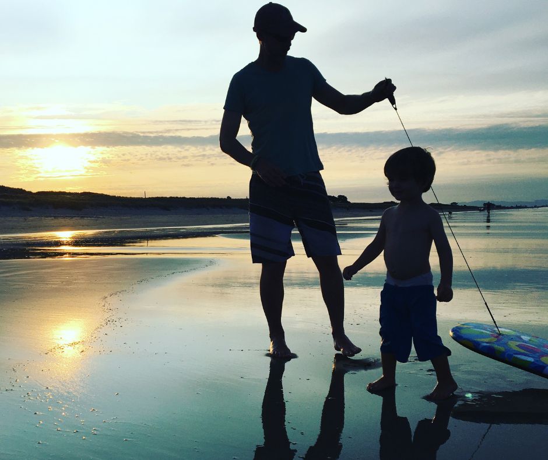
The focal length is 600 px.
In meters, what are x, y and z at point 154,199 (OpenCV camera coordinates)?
(-14.90, -3.81, 74.25)

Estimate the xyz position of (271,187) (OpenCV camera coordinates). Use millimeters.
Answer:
(-16, -262, 3646)

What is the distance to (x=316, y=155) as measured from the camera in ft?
12.5

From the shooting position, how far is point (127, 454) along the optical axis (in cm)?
208

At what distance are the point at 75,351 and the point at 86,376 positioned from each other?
56 cm

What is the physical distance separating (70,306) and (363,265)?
2.84 m

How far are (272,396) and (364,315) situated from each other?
193cm

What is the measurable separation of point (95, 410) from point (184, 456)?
0.61 meters

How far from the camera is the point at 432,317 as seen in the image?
2840mm

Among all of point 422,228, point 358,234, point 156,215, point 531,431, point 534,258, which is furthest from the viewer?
point 156,215

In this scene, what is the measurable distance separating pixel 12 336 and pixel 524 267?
6.16 meters

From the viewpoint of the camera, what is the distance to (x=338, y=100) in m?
3.88

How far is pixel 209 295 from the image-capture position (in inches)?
217

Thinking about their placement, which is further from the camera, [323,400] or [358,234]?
[358,234]

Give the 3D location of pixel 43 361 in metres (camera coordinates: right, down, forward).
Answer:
(-1.27, 0.72, 3.28)

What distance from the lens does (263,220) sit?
3.71 metres

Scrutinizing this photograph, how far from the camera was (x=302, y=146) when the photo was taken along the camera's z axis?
146 inches

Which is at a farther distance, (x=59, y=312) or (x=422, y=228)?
(x=59, y=312)

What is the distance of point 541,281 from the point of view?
247 inches

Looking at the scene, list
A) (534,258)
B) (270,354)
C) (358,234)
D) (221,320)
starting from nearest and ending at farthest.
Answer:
(270,354) < (221,320) < (534,258) < (358,234)

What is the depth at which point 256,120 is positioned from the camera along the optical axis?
3688mm

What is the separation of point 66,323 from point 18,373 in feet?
4.15

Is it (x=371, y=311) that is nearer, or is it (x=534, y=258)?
(x=371, y=311)
